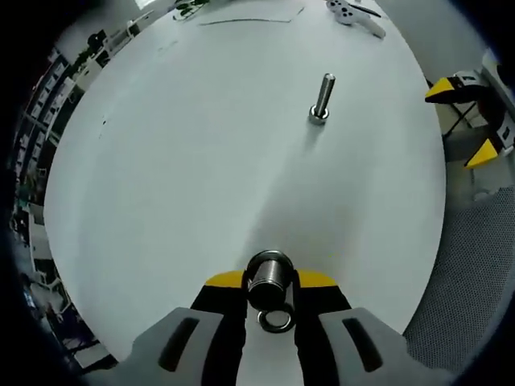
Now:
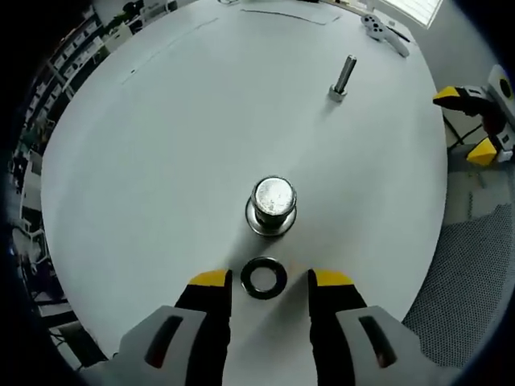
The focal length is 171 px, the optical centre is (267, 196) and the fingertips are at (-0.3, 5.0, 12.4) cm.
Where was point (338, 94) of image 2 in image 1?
[319, 118]
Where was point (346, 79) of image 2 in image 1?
[326, 100]
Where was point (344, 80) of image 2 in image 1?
[323, 102]
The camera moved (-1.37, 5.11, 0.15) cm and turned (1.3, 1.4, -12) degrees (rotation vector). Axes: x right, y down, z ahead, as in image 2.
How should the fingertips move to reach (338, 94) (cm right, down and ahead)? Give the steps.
Match in image 1: (319, 118)
Lens distortion: too large to triangulate
Estimated depth ≈ 15.1 cm
Right of the camera ≈ 7.8 cm
Down from the camera ≈ -11.1 cm
Offset = (right, down, depth) − fingertips = (7.8, -11.1, 15.1) − (-0.3, 5.0, 12.4) = (8.1, -16.1, 2.7) cm
If I closed now, would that point be between the fingertips? no
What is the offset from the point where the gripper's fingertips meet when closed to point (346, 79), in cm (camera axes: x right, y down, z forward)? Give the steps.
Match in image 1: (326, 100)
Lens distortion: too large to triangulate
Estimated depth ≈ 13.1 cm
Right of the camera ≈ 8.1 cm
Down from the camera ≈ -12.0 cm
Offset = (right, down, depth) − fingertips = (8.1, -12.0, 13.1) − (-0.3, 5.0, 12.4) = (8.4, -17.0, 0.7) cm
If I closed now, would that point be between the fingertips? no
